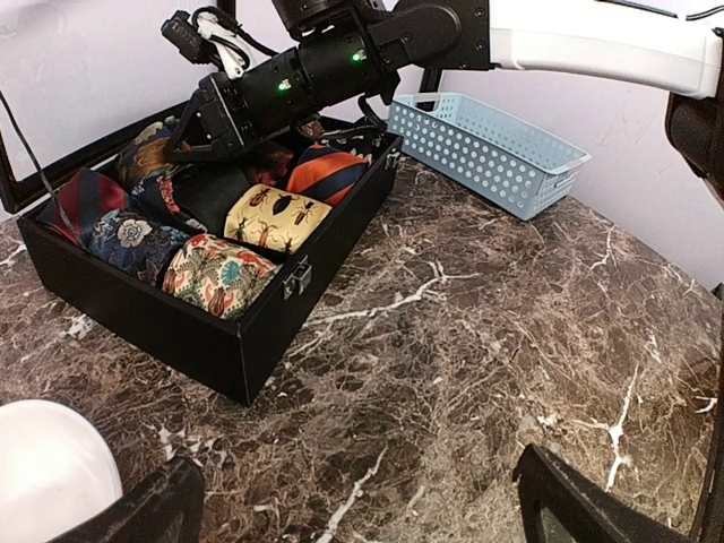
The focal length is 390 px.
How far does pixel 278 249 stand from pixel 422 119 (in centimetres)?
36.9

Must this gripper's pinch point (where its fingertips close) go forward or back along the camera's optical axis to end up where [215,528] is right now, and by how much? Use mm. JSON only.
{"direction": "forward", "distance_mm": 84}

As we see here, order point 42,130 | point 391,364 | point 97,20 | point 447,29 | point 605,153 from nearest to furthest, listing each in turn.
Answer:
point 447,29 < point 391,364 < point 97,20 < point 42,130 < point 605,153

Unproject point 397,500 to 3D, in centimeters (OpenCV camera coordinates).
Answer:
(2.7, 13.7, 20.6)

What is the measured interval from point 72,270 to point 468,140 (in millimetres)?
486

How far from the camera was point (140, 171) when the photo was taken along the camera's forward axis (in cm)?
30.8

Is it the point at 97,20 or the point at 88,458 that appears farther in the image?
the point at 97,20

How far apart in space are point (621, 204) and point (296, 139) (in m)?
0.584

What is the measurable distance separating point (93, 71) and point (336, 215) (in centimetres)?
36.3

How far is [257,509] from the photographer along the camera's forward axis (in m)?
0.190

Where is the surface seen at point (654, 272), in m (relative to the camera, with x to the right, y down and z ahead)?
(0.446, -0.001, 0.453)

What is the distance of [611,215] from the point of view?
60.5 cm

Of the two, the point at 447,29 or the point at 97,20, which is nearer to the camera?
the point at 447,29

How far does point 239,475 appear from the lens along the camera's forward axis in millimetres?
205

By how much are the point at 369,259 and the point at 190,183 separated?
182 mm

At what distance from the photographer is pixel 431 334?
0.315m

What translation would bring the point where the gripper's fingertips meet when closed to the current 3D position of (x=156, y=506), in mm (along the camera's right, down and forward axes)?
(-46, -3, -25)

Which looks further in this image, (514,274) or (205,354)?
(514,274)

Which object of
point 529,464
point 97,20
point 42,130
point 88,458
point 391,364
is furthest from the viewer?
point 42,130

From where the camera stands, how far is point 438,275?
0.376 meters

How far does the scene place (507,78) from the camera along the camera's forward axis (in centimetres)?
67.3

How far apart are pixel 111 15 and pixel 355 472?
0.519m

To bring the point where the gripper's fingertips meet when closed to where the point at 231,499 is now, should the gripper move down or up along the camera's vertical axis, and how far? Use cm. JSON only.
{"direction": "down", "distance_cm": 7.8}

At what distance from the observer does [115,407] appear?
0.220 meters

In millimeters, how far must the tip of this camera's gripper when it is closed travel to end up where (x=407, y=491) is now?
146

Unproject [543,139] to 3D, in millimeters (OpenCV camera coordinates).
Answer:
(334, -232, 596)

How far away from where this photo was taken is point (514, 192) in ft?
1.566
